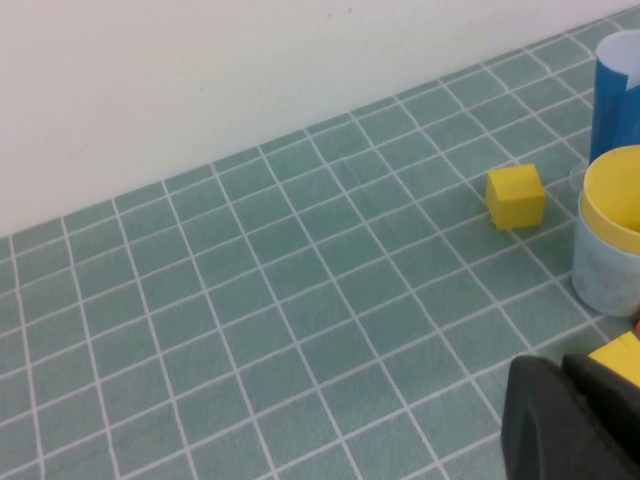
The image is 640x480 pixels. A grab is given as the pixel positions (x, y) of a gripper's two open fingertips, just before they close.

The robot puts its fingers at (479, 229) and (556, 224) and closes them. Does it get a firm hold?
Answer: No

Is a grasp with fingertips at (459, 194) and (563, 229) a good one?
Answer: No

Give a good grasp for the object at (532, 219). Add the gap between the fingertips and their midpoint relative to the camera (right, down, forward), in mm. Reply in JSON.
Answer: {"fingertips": [[475, 211], [548, 203]], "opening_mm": 58, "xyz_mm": [154, -33, 496]}

